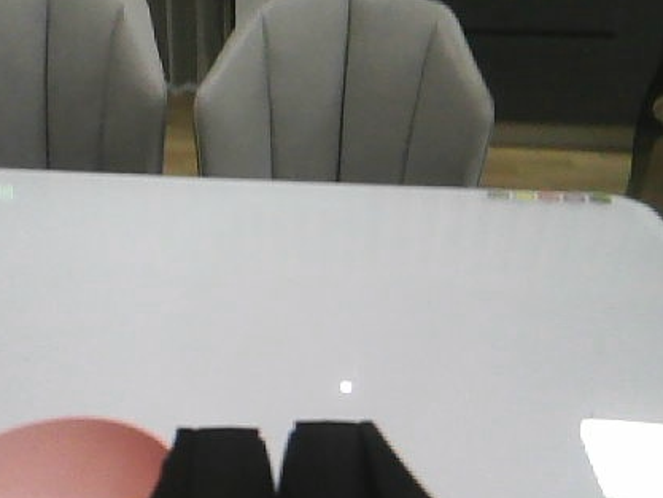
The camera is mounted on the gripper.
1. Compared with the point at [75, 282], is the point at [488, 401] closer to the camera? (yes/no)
yes
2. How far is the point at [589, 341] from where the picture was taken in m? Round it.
0.65 meters
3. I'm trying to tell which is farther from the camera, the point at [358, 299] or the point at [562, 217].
the point at [562, 217]
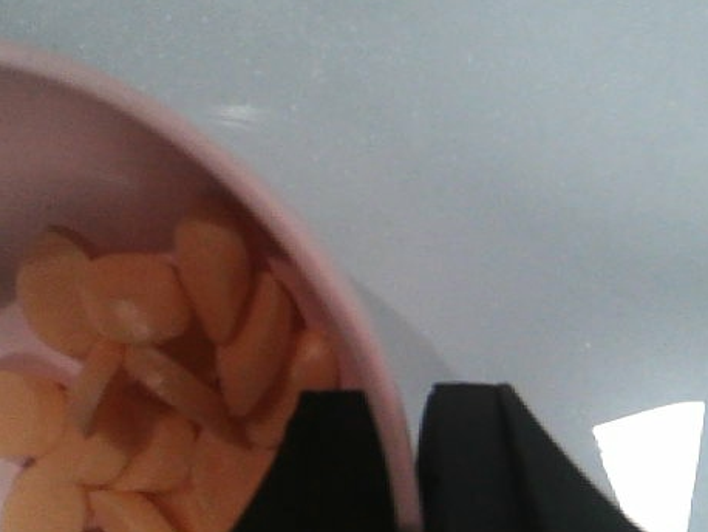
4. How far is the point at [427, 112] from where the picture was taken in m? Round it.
0.16 meters
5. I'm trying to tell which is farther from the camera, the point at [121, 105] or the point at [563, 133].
the point at [563, 133]
